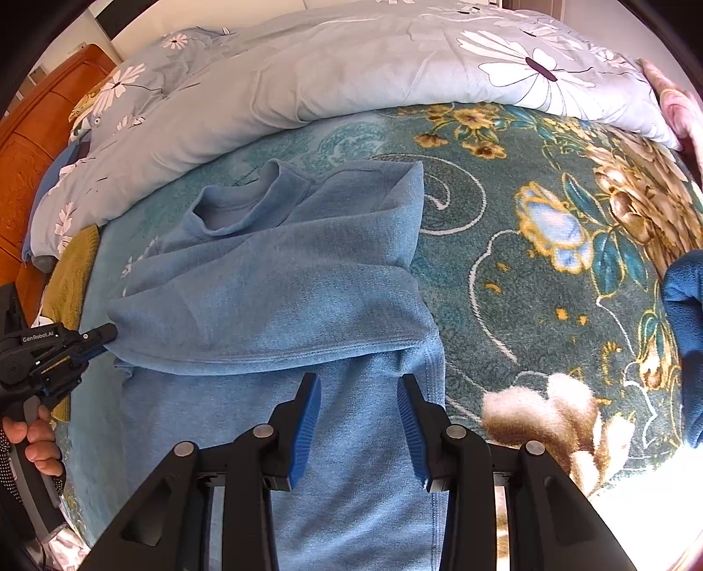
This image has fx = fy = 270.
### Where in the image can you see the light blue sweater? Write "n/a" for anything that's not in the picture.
(x=281, y=286)

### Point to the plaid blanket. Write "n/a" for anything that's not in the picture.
n/a

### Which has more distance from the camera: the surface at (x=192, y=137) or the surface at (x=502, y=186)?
surface at (x=192, y=137)

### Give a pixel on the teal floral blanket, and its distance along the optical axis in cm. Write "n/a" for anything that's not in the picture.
(x=527, y=246), 17.2 centimeters

